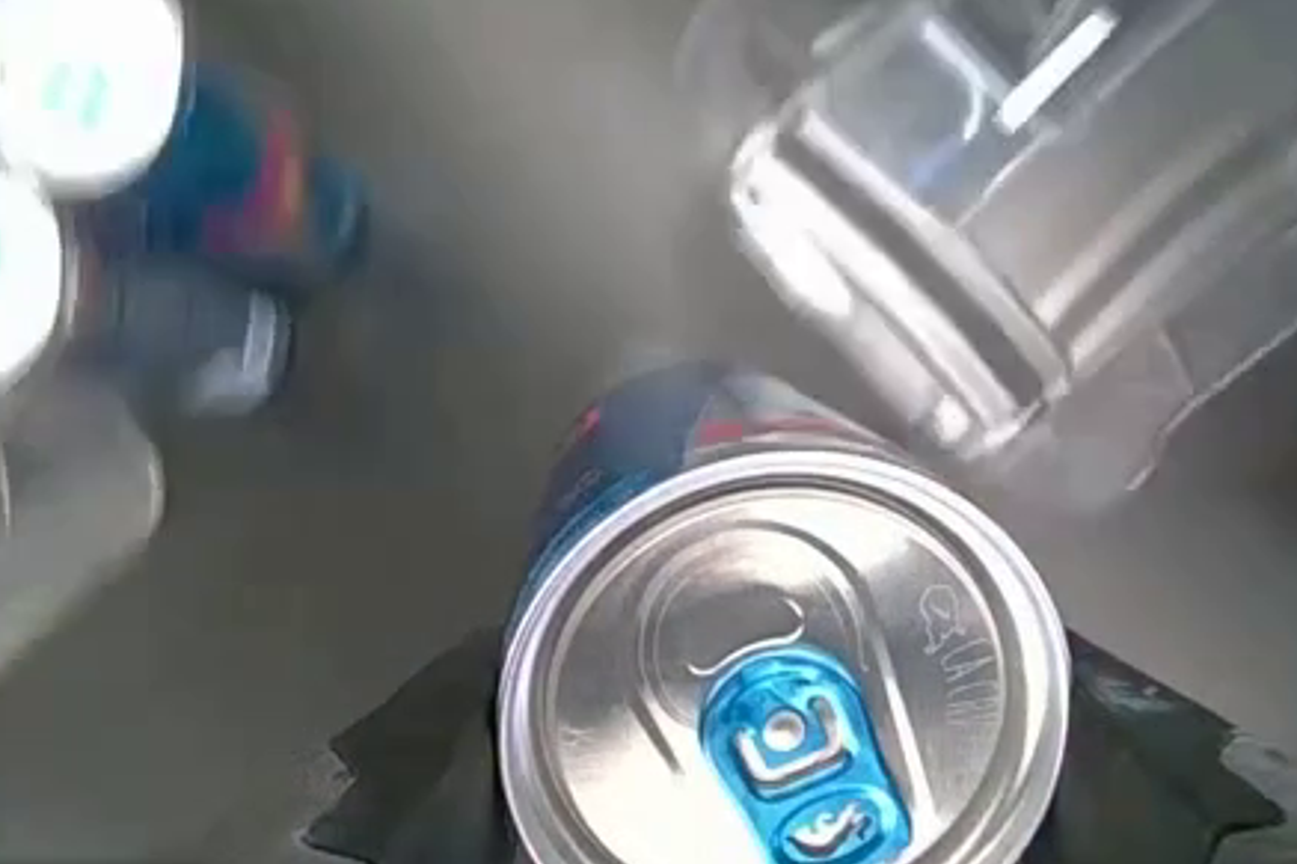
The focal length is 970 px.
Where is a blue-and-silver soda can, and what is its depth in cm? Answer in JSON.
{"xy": [785, 693], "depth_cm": 8.4}
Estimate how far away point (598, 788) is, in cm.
8.5
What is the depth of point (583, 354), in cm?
36.4
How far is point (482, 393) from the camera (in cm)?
36.6
